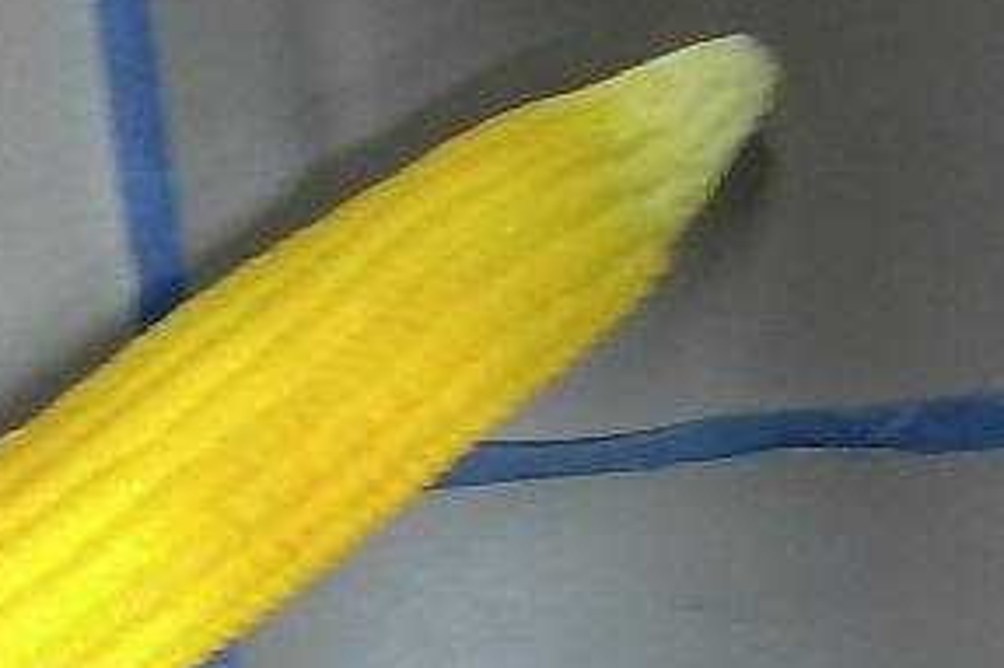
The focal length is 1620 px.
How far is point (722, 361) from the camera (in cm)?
30.9
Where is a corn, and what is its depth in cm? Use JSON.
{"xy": [295, 403], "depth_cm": 26.0}
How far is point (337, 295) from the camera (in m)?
0.266
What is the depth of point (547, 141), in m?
0.271
